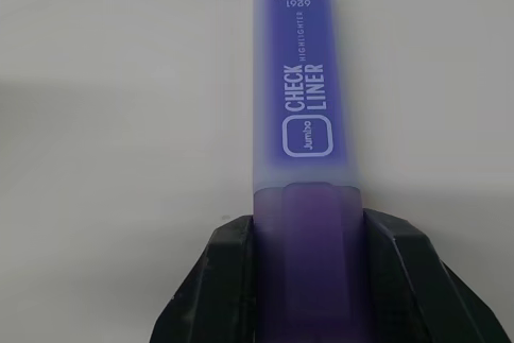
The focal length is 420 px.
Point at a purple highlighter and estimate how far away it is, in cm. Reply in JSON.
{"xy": [313, 299], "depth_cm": 8.1}
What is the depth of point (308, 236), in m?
0.086
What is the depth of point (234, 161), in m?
0.118
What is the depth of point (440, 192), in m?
0.113
